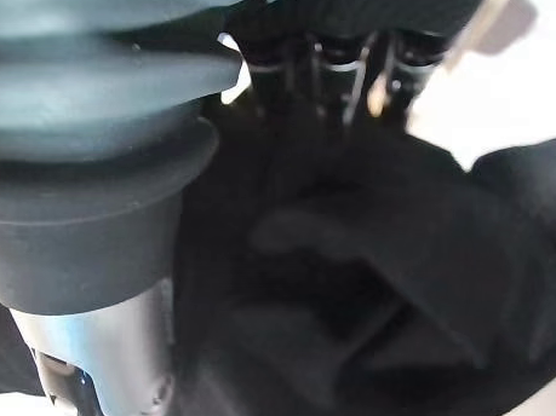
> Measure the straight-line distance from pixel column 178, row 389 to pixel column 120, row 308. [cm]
About 3.5 cm
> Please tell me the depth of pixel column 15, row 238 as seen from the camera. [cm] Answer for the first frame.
About 6.5 cm
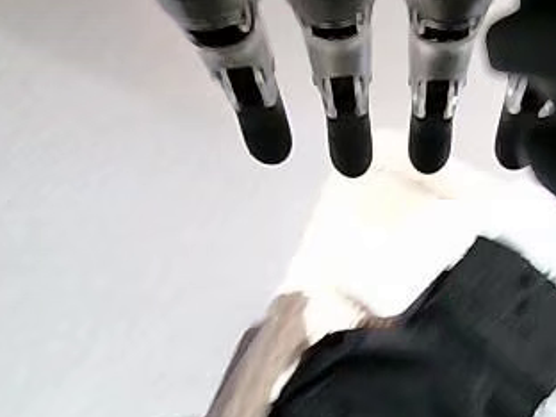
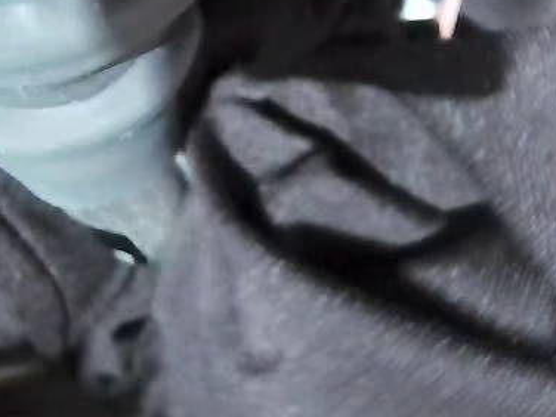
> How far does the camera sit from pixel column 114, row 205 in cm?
About 7.0 cm
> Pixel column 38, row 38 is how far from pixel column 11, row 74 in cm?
About 0.7 cm
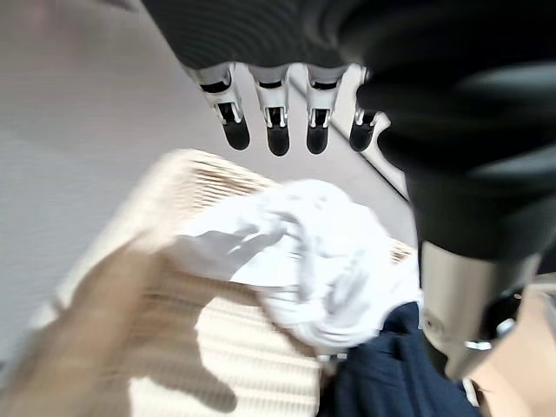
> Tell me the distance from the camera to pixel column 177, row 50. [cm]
About 7.9 cm
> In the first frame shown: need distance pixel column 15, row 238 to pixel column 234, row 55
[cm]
About 4.8 cm
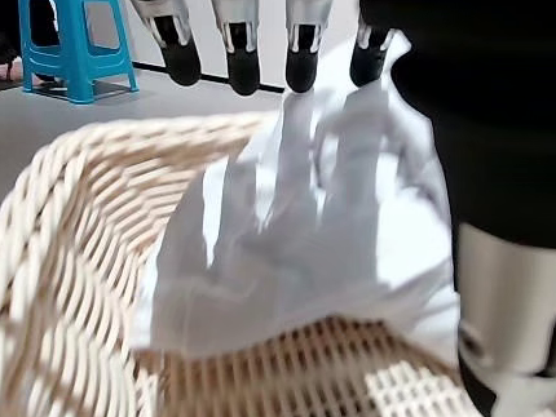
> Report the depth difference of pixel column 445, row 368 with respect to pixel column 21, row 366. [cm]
About 5.7 cm
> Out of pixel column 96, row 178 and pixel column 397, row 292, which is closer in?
Pixel column 397, row 292
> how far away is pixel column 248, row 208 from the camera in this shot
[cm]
About 17.4 cm
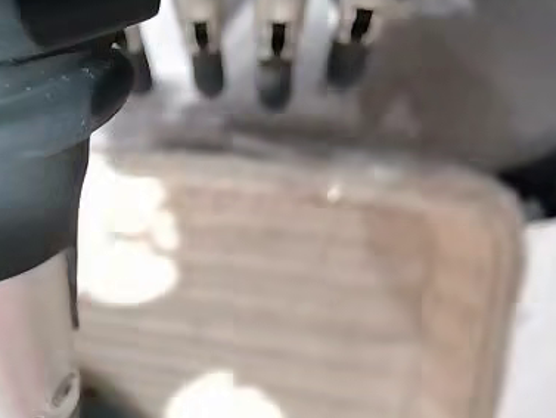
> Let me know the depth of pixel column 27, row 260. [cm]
About 6.9 cm
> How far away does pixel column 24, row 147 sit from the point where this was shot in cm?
About 5.6 cm
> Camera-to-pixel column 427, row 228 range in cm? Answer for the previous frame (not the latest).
About 16.2 cm
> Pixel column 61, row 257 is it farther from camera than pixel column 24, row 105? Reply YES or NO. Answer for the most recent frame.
YES
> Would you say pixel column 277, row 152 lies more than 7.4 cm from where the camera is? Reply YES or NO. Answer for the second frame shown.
YES
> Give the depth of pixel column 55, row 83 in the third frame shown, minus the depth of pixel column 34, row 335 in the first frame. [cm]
-2.2 cm
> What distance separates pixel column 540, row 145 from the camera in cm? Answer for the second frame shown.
About 6.4 cm
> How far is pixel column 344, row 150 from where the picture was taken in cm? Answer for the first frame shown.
About 11.1 cm
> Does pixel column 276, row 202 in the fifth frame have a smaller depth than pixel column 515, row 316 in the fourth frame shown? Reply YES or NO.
NO
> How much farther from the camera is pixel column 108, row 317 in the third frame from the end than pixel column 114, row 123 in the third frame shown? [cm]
10.5 cm
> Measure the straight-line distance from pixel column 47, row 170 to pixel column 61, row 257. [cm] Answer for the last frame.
About 1.9 cm
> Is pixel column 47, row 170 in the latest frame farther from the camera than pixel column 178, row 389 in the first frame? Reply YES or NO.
NO
